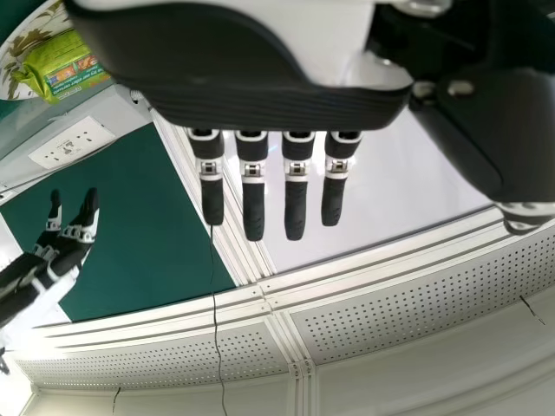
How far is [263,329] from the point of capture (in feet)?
2.733

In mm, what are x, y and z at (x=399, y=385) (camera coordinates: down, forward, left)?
(485, 772, -297)

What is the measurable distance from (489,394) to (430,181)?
552 millimetres

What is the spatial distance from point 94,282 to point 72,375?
54.2 cm

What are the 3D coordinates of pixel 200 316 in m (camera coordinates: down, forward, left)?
(0.301, 0.819, 0.213)

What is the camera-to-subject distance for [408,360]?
0.824m

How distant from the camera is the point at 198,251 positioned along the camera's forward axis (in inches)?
29.64

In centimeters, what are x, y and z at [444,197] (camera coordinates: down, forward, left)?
(-0.3, 68.7, -34.4)

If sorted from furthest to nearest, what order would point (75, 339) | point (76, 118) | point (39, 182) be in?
point (75, 339) > point (39, 182) > point (76, 118)

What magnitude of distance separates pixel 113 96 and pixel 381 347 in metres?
0.882

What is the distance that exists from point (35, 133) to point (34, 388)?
48.81 inches

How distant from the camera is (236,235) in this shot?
733 millimetres

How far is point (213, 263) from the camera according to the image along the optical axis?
0.760 m

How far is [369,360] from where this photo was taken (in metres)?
0.864

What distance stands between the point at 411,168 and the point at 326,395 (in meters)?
0.625

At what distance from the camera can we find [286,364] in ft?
2.935

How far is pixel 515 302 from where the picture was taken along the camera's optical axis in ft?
2.694

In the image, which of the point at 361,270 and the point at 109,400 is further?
the point at 109,400

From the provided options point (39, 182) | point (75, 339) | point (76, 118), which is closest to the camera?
point (76, 118)

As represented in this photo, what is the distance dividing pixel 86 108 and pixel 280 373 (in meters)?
0.847

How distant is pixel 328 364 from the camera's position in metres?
0.896

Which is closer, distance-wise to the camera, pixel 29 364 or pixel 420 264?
pixel 420 264

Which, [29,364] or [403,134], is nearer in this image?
[403,134]
